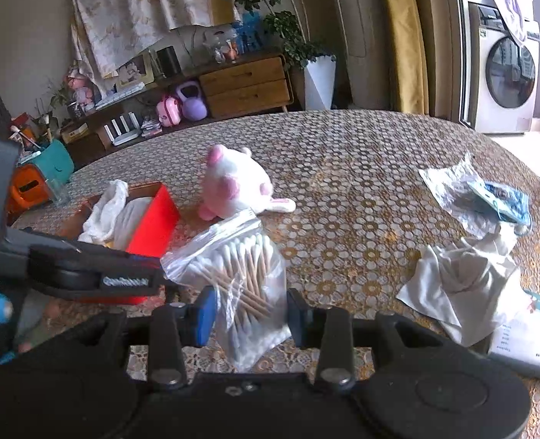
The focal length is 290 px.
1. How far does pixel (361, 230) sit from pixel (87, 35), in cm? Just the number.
212.1
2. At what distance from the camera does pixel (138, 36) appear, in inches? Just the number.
56.9
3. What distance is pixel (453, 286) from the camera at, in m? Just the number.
0.243
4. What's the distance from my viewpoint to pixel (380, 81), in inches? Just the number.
57.3
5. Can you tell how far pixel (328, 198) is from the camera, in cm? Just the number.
40.0
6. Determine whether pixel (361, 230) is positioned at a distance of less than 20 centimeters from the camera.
no
